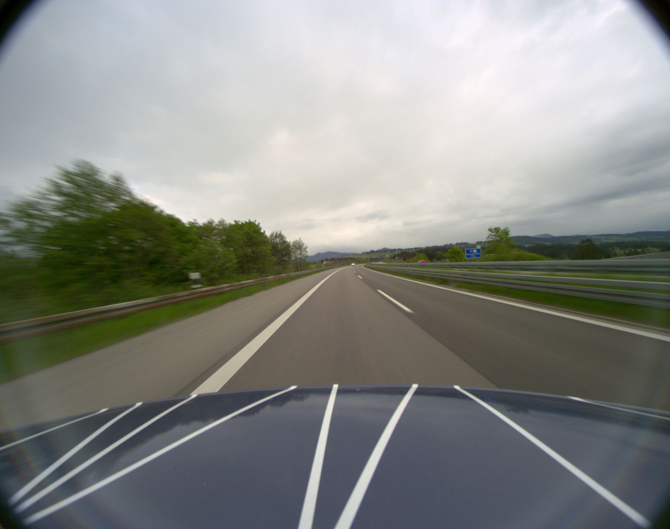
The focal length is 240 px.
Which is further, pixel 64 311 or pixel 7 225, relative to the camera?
pixel 7 225

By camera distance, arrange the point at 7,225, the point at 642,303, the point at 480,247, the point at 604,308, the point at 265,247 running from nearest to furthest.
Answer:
the point at 642,303, the point at 604,308, the point at 7,225, the point at 265,247, the point at 480,247

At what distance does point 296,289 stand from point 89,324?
11.4 metres

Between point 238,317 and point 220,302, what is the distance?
3.27m

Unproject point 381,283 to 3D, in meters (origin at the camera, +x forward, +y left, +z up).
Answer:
(19.18, -3.72, -1.33)

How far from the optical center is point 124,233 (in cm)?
1351

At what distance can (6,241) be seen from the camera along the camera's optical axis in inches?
427

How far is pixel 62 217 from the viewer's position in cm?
1353

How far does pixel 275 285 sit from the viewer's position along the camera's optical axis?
1777cm

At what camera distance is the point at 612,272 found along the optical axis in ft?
27.9

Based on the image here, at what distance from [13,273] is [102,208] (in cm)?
515

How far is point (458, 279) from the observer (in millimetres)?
13922

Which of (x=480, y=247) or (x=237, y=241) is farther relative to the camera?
(x=480, y=247)

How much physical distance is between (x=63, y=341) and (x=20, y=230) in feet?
47.7

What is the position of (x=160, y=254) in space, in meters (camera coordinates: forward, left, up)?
(19.27, 14.43, 1.03)

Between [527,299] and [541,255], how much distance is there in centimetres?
4343

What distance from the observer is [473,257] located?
5125cm

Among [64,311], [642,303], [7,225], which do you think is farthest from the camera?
[7,225]

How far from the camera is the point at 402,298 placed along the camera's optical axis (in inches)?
427

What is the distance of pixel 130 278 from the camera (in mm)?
14707

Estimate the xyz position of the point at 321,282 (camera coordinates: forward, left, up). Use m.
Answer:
(21.33, 1.38, -1.39)

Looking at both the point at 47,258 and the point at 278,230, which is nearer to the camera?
the point at 47,258

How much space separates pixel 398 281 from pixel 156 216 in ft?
63.4
